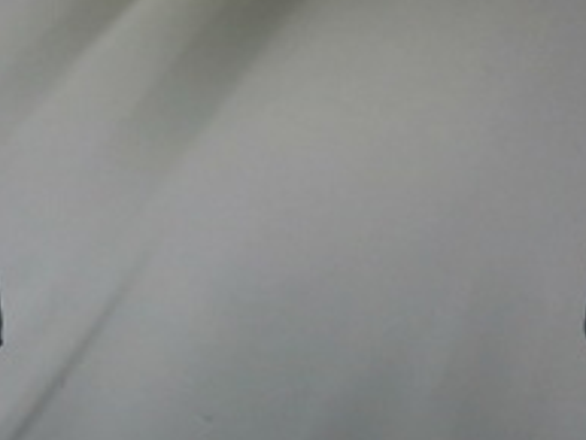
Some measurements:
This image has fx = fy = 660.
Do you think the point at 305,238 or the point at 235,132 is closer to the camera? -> the point at 305,238
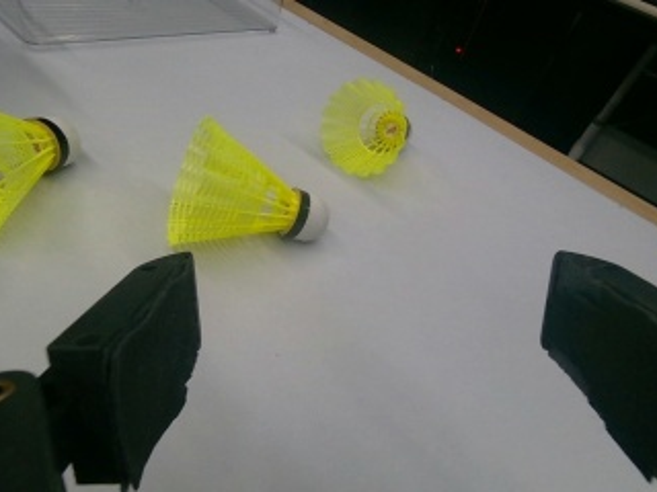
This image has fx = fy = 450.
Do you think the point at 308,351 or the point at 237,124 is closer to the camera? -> the point at 308,351
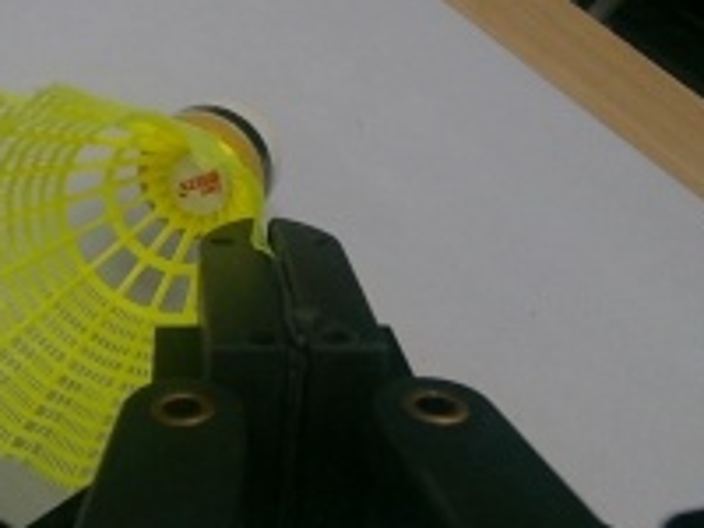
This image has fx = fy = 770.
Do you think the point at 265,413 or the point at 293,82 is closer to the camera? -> the point at 265,413
